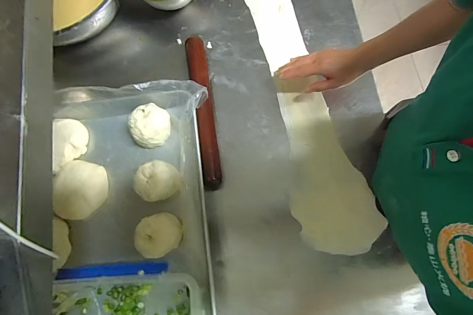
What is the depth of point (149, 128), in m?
0.519
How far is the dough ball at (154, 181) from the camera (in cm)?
52.3
